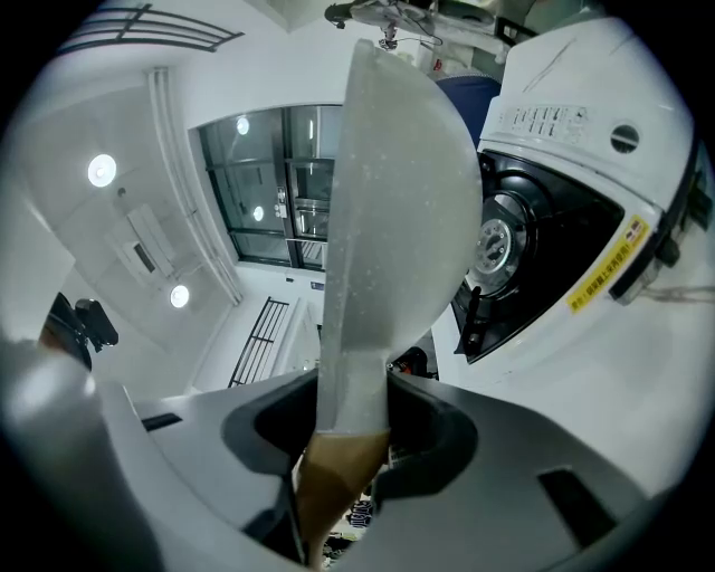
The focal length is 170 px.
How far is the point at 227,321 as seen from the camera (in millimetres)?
4214

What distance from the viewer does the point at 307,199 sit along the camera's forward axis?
2.854 metres

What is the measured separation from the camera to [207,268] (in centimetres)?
388.2

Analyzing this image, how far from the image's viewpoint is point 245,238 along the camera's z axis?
148.38 inches

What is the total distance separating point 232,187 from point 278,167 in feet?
4.262

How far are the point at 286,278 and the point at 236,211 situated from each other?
2029 millimetres

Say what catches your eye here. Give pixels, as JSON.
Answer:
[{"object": "pan", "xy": [397, 191]}, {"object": "white stove", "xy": [570, 213]}]

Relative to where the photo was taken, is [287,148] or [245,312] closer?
[287,148]

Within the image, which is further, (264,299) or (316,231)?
(264,299)

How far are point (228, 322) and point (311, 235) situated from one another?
353.5cm

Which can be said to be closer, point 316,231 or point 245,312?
point 316,231

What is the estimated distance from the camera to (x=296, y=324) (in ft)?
13.939

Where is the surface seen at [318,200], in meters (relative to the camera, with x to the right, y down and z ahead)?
(-0.649, -1.632, 2.851)

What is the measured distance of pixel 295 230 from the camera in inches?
133.51

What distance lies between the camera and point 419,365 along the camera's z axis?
118.5 centimetres

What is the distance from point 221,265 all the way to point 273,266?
1.385 m

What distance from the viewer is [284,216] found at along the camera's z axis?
3.070 metres

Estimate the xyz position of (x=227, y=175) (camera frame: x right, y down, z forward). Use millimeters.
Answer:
(-2591, -2320, 2569)
